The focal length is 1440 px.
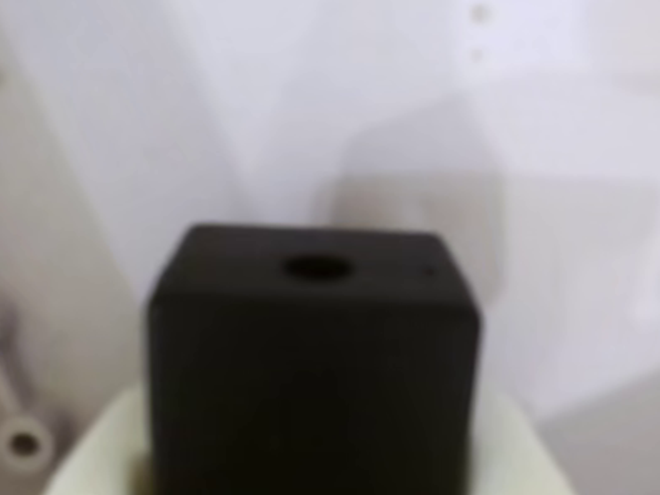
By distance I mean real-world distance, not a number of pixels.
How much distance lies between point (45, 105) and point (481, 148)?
3.5 centimetres

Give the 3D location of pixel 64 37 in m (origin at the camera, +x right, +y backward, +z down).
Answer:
(-0.021, -0.115, -0.017)

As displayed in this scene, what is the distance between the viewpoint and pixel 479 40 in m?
0.12

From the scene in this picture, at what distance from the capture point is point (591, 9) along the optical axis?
0.12m

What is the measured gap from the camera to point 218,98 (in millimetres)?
116

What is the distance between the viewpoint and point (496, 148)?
0.387 feet

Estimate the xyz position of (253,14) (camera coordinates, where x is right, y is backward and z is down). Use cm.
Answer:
(-0.6, -11.5, -1.9)

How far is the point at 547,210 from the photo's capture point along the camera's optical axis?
0.12 meters

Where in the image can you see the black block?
[311, 416]

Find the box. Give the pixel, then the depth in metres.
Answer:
(542, 100), 0.117 metres

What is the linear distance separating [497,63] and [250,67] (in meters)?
0.02

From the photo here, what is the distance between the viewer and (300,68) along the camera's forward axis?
11.6cm

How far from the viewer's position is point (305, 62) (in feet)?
0.38

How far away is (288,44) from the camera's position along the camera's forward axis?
11.6 centimetres
